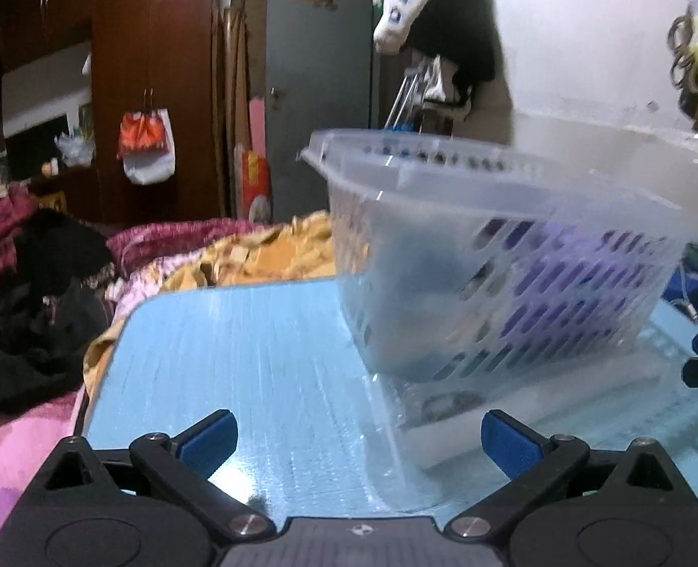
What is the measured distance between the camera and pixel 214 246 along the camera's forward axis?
3.542 feet

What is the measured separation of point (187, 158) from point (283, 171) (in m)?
0.708

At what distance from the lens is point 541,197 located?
0.463 feet

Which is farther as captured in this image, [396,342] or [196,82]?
[196,82]

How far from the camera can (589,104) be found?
2.651 feet

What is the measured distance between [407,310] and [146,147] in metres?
2.222

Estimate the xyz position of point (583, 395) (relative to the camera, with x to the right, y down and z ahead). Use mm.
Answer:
(155, 70, 206)

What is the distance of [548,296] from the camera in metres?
0.184

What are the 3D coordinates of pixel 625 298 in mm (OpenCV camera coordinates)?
(190, 4, 209)

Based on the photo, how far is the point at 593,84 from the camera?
0.776m

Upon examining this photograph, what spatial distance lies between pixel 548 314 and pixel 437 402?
82 millimetres

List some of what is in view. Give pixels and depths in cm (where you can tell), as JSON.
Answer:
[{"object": "flat clear-wrapped package", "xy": [465, 414]}, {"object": "translucent slotted plastic basket", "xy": [500, 252], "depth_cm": 16.0}, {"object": "light blue table", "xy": [238, 353], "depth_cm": 23.7}, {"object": "wardrobe", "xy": [157, 70], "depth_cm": 175.1}]

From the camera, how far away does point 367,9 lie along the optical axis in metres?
2.170

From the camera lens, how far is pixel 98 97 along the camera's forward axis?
1695mm

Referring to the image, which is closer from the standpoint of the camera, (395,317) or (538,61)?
(395,317)

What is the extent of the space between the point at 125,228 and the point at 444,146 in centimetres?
232.9

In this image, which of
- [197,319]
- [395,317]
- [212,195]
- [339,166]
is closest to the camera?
[339,166]

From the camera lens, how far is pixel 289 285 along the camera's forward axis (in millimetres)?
324
